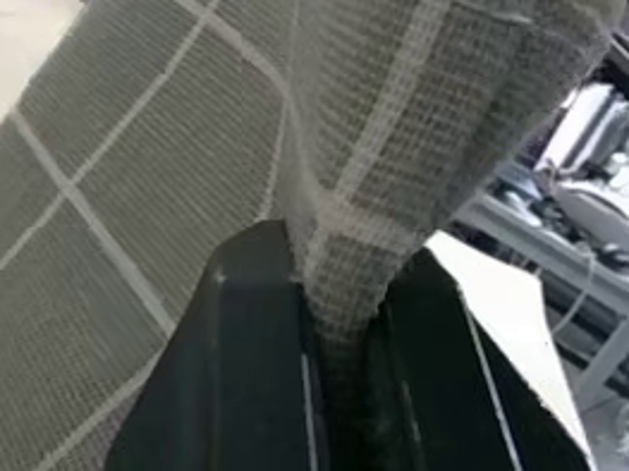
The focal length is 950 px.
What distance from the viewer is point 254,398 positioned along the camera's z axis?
0.063 meters

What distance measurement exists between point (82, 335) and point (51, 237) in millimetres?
37

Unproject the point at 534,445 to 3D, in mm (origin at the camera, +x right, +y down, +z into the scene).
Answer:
(15, 14, 66)

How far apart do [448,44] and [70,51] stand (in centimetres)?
16.7

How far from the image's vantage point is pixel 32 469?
5.13 inches

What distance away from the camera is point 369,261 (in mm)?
72

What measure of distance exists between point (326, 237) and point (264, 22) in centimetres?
8.4

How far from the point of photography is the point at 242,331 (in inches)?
2.57

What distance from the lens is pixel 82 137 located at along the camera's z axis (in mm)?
184

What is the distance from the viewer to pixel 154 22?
0.183 m

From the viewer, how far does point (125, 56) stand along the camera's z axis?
0.186 m

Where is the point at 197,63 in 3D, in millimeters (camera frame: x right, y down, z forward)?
(-21, -30, 161)

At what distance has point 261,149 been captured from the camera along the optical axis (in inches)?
5.15

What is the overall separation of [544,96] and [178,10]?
0.118 metres

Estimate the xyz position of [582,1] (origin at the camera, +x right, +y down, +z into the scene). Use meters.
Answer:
(0.019, -0.017, 0.070)

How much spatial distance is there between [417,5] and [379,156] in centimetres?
1.2

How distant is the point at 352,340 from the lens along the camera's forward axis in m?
0.073

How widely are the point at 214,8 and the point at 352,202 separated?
103mm
